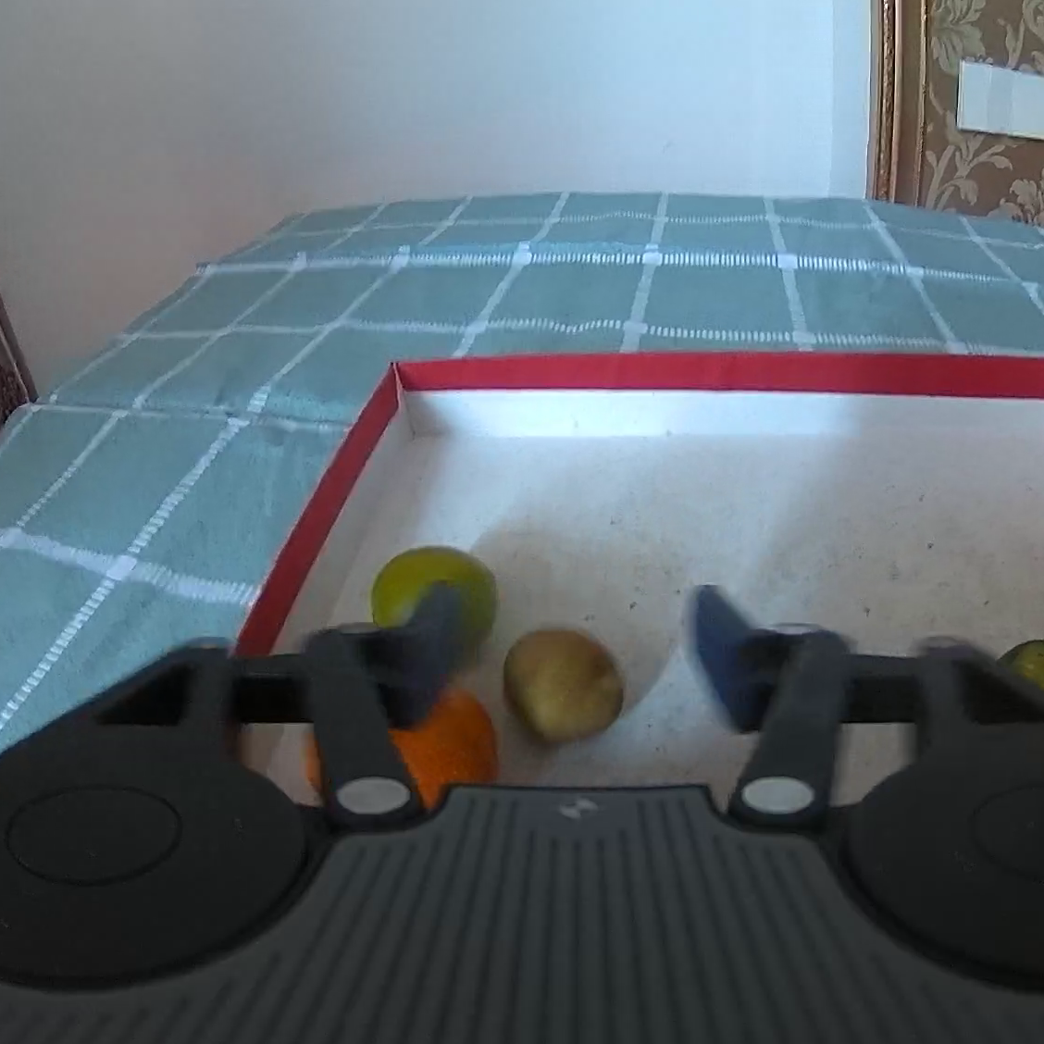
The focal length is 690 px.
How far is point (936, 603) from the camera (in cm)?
19.5
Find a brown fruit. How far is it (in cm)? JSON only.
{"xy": [564, 683], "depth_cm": 15.7}
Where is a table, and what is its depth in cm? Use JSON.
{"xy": [689, 290], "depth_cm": 41.2}
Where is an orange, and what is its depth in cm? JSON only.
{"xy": [453, 739], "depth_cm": 13.5}
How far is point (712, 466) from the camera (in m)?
0.257
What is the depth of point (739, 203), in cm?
56.1
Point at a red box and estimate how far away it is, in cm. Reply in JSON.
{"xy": [735, 375], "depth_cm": 26.7}
